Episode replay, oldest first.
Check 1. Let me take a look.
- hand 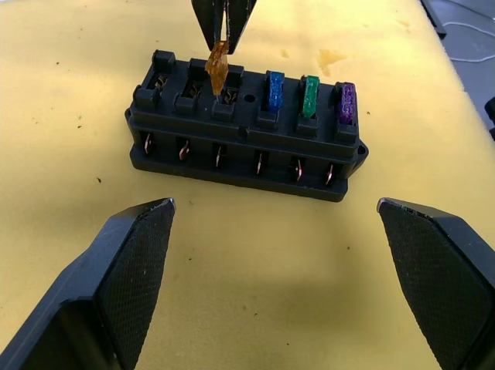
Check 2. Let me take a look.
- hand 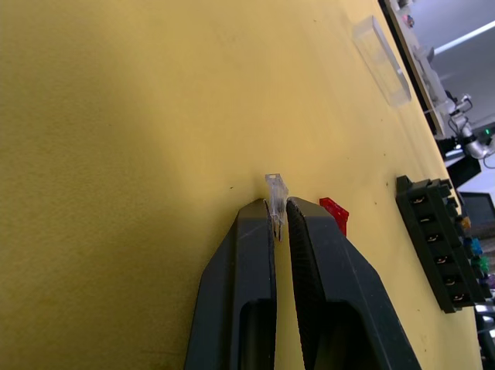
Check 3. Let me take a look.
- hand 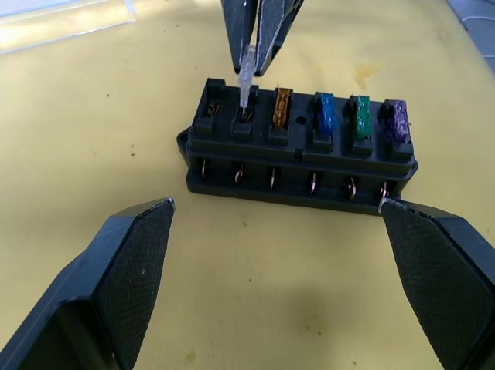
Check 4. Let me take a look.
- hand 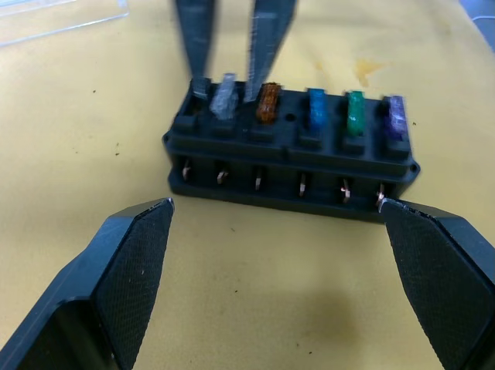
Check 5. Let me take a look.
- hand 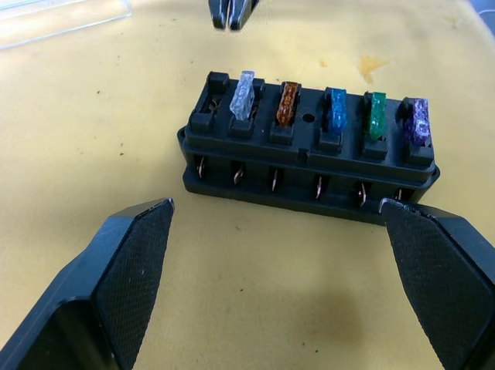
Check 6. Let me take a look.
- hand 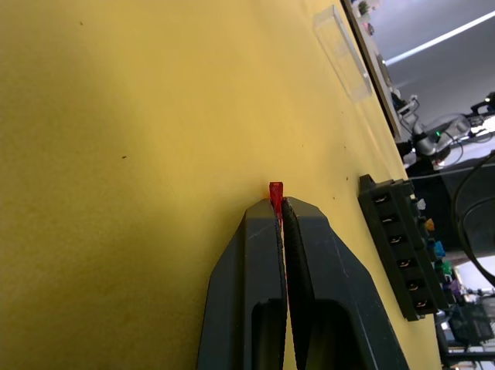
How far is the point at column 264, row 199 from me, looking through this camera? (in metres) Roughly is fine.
0.10 m
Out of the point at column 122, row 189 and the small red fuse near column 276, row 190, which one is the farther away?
The small red fuse near column 276, row 190
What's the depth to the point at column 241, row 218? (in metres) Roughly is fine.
0.09 m
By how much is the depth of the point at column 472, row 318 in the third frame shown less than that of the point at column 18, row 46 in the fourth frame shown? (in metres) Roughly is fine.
0.13 m
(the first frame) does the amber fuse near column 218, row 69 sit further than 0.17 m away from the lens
Nope
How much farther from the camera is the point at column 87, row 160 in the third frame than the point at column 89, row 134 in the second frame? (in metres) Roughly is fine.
0.08 m
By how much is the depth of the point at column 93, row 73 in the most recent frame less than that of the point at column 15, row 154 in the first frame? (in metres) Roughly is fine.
0.07 m
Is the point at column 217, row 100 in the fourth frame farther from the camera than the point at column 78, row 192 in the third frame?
Nope
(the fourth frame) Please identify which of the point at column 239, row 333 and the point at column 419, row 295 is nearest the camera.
The point at column 419, row 295
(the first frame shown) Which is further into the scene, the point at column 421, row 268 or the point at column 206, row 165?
The point at column 206, row 165
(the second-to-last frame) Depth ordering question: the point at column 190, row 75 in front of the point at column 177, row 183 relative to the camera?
Nope
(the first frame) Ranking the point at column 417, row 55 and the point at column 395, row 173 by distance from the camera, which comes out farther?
The point at column 417, row 55
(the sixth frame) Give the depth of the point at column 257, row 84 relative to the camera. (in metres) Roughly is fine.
0.13 m
